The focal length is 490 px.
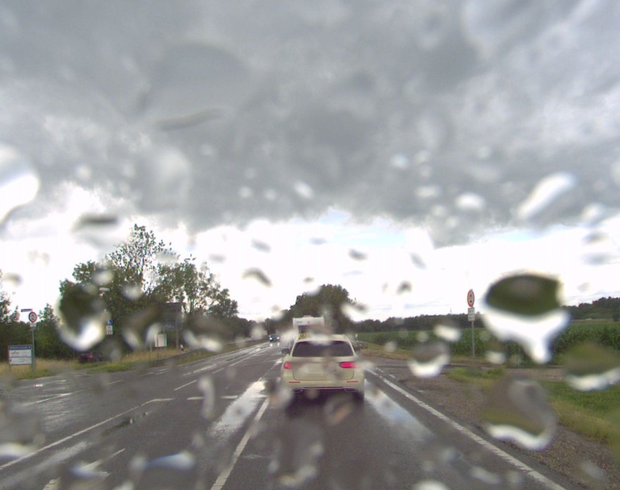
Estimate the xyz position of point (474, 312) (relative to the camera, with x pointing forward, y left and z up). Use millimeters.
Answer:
(16718, -5515, -2286)

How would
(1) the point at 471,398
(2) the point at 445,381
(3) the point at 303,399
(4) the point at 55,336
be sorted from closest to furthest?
(3) the point at 303,399
(1) the point at 471,398
(2) the point at 445,381
(4) the point at 55,336

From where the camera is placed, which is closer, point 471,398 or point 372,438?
point 372,438

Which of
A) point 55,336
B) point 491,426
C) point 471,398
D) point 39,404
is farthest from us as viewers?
point 55,336

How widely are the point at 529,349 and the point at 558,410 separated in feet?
59.5

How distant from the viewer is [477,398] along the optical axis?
444 inches

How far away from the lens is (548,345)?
2600 centimetres

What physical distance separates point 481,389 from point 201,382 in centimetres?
872

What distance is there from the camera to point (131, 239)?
46.3 metres

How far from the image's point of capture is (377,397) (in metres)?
9.66

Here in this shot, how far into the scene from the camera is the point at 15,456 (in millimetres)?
6481

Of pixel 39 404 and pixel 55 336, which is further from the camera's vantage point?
pixel 55 336

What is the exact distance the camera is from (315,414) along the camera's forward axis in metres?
9.27

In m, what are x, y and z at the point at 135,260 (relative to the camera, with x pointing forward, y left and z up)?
(44.96, 15.93, -1.46)

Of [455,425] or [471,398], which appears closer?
[455,425]

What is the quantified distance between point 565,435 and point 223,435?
5284 mm

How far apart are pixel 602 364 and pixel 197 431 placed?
23095 mm

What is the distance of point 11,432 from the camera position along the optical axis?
8298mm

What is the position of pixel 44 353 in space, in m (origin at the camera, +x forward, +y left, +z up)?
(52.54, 29.38, -11.78)

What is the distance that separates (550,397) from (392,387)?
3.84 metres

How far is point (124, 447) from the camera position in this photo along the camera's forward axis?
21.6 ft

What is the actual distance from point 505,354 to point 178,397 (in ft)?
69.8

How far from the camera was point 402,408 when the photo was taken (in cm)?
941
